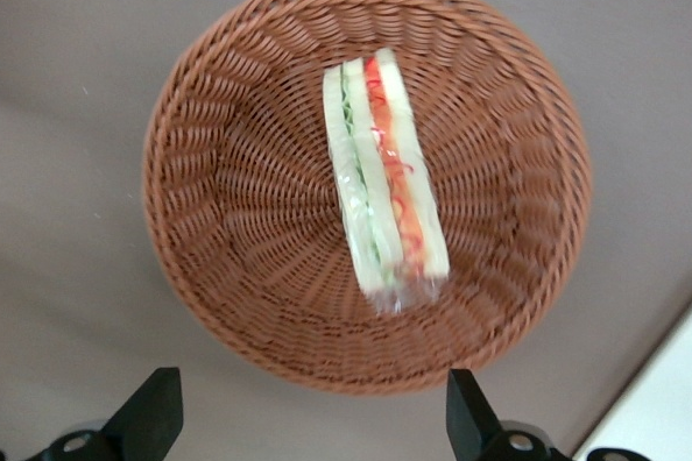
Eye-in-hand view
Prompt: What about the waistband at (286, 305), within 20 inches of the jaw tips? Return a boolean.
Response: I can't find the waistband in this picture.

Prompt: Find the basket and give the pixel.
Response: (210, 238)

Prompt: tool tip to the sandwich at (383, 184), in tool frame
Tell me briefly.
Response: The move is 1.2 inches to the right, 2.5 inches up and 3.5 inches forward.

